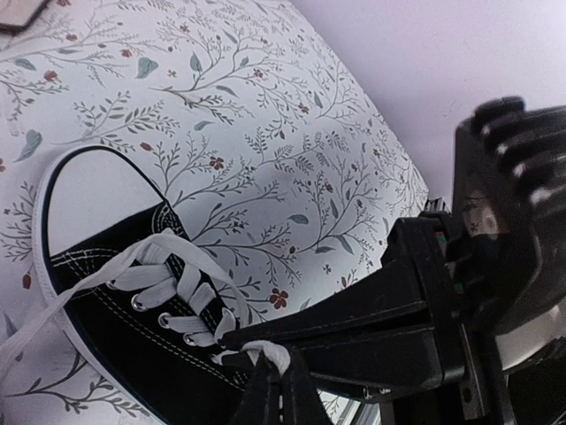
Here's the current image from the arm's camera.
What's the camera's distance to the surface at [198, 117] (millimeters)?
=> I'd estimate 256 mm.
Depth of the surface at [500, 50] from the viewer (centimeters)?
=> Depth: 42.1 cm.
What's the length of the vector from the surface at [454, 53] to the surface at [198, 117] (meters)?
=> ~0.521 m
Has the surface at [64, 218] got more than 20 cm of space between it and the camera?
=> no
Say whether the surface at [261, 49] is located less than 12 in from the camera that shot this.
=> no
